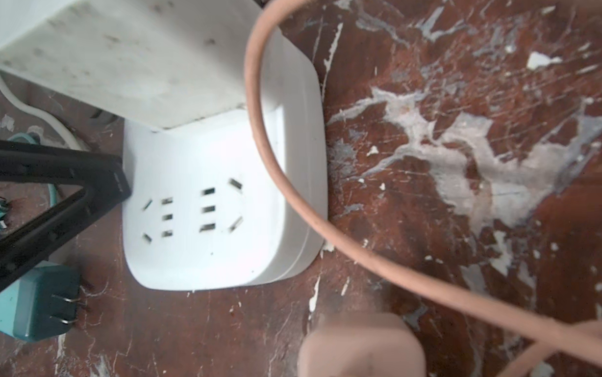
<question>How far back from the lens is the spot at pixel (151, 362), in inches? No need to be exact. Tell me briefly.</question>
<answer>Looks like 8 inches.</answer>
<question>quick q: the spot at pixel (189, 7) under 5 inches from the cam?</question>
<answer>Yes</answer>
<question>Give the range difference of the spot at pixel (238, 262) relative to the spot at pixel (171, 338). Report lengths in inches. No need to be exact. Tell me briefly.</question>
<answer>Something like -3 inches.</answer>
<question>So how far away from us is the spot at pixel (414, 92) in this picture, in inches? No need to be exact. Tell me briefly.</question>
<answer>About 5 inches.</answer>
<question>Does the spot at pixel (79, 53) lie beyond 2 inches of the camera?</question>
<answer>Yes</answer>
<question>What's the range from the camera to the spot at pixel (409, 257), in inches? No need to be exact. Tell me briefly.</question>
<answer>4 inches.</answer>
